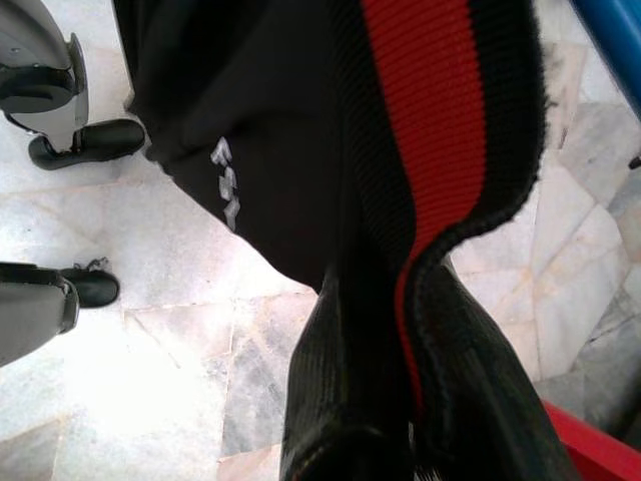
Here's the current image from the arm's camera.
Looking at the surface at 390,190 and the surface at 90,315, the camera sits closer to the surface at 390,190.
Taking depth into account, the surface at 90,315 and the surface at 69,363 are 0.088 meters apart.
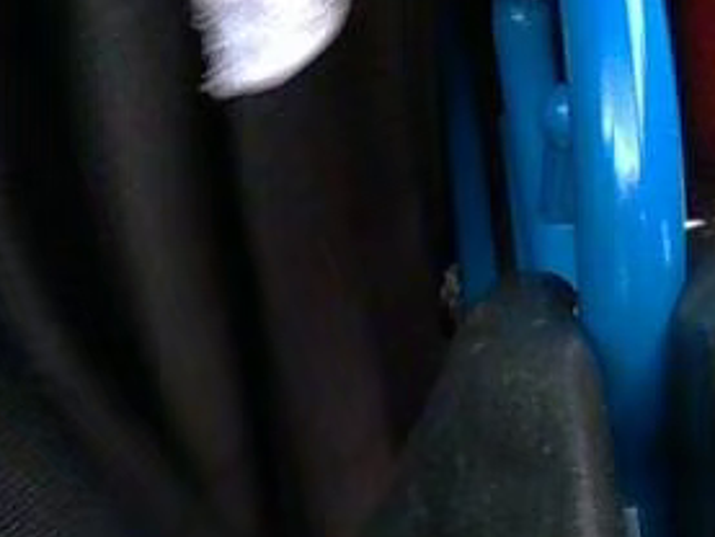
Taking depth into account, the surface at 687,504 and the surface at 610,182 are 0.024 meters apart.
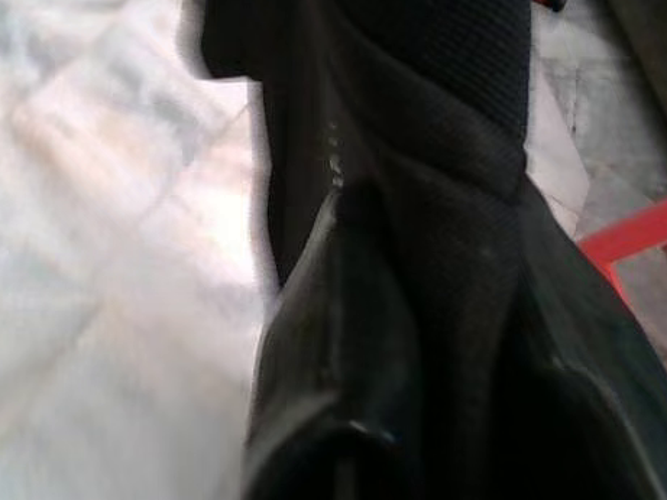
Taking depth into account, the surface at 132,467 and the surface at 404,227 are 0.801 meters apart.
